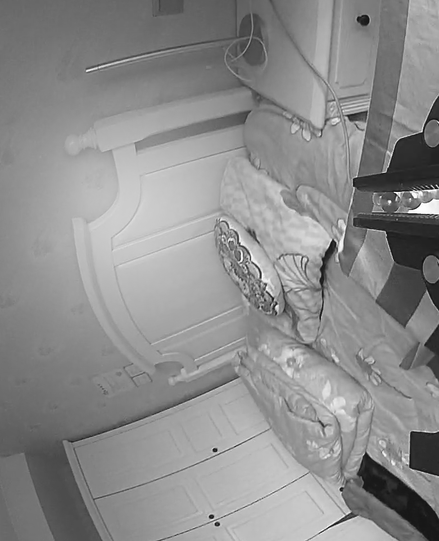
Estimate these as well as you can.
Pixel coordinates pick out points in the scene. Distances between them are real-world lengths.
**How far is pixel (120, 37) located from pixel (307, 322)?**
~104.9 cm

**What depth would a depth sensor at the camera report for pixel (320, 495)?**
I'd say 180.8 cm.

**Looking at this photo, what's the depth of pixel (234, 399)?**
Pixel (234, 399) sits about 231.7 cm away.

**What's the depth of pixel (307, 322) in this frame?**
Depth: 114.3 cm.

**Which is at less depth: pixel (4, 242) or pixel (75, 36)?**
pixel (75, 36)

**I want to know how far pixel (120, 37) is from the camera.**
Approximately 74.6 cm.

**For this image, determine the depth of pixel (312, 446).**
Depth: 111.5 cm.

